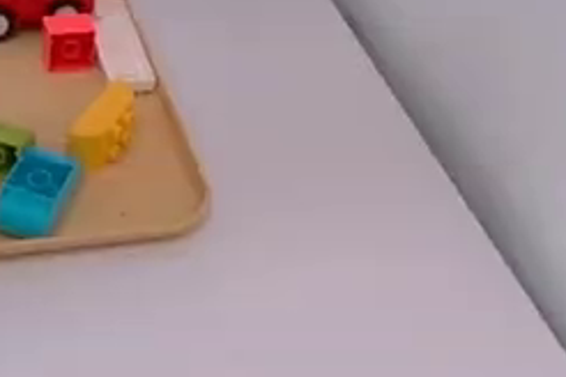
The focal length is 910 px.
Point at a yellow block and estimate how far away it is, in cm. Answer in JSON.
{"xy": [97, 141], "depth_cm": 53.2}
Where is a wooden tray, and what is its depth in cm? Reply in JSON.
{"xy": [143, 198], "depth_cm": 54.4}
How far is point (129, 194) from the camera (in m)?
0.543
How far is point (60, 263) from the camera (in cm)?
50.0
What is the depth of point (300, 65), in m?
0.677
